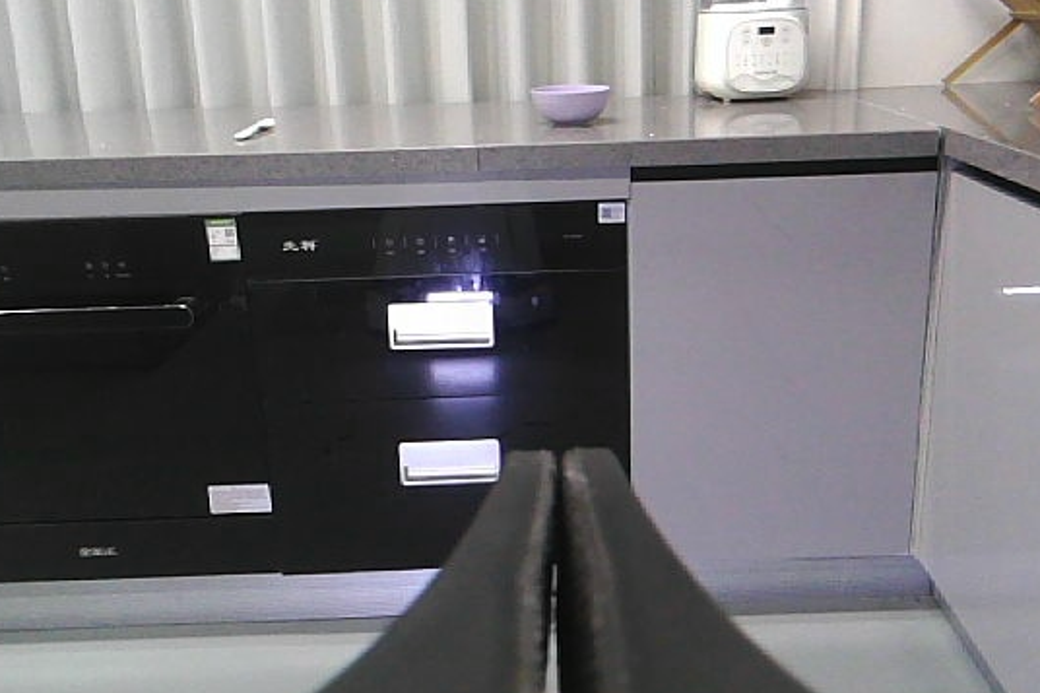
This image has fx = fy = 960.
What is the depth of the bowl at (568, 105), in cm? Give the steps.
True size: about 11.7 cm
Opposite edges: (534, 105), (606, 105)
Size in the image = 606 - 534 = 72 px
Distance = focal length * true size / size in the image = 960 * 11.7 / 72 = 156.0 cm
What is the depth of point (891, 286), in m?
1.494
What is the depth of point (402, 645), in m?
0.075
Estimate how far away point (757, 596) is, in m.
1.669
